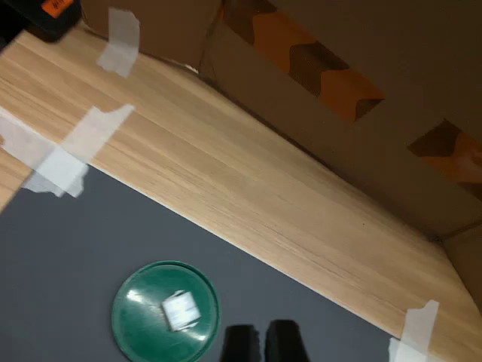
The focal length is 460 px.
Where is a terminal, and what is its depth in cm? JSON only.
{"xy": [180, 311], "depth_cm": 38.7}
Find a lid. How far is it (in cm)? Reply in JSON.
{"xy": [135, 321], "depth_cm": 38.2}
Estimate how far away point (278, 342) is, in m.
0.098
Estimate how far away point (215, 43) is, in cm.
44.1
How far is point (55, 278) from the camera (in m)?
0.383
